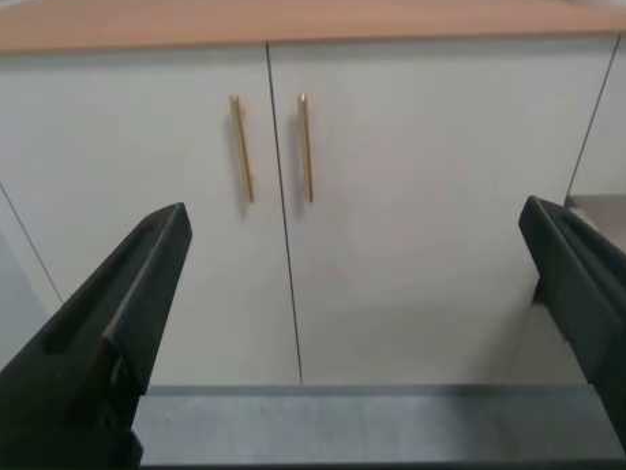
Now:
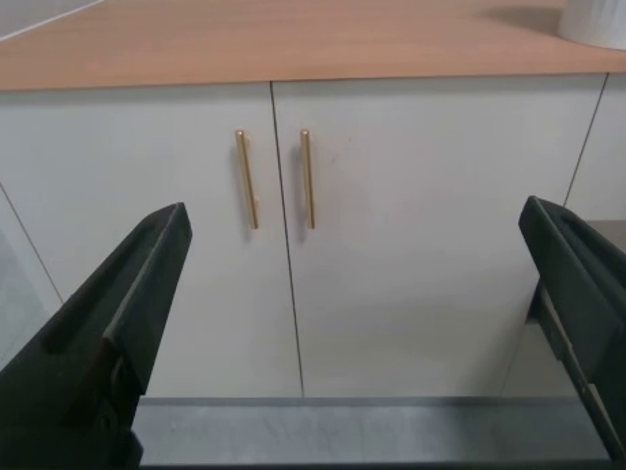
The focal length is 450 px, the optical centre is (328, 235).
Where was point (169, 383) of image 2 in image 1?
[164, 370]
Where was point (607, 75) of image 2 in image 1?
[621, 34]
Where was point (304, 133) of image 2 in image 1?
[302, 99]
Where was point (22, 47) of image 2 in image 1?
[9, 15]
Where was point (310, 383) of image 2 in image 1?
[309, 370]
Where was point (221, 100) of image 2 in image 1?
[215, 63]
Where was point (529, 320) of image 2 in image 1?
[536, 302]
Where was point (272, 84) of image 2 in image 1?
[268, 45]
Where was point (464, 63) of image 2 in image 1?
[469, 22]
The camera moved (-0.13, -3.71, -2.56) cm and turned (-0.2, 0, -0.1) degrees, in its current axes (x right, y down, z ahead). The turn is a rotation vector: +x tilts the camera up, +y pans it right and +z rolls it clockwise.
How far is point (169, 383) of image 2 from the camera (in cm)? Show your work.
Match in image 1: (164, 370)
Lens distortion: small
With the camera's turn undone = (164, 370) rotated by (0.2, 0, 0.1) degrees = (164, 368)
Disparity in y = 368 - 383 = -15 px
Pixels from centre = 368 - 235 = 133 px
Depth = (focal length * move down - pixels from centre * move ahead) / disparity = (450 * (-3.71) - 133 * (-2.56)) / (-15) = (-1669.5 - (-340.48)) / (-15) = -1329.02 / (-15) = 88.6 cm
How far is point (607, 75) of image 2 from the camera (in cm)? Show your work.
Match in image 1: (621, 34)
Lens distortion: small
With the camera's turn undone = (621, 34) rotated by (0.2, 0, 0.1) degrees = (622, 33)
Disparity in y = 33 - 75 = -42 px
Pixels from centre = 33 - 235 = -202 px
Depth = (focal length * move down - pixels from centre * move ahead) / disparity = (450 * (-3.71) - (-202) * (-2.56)) / (-42) = (-1669.5 - 517.12) / (-42) = -2186.62 / (-42) = 52.1 cm
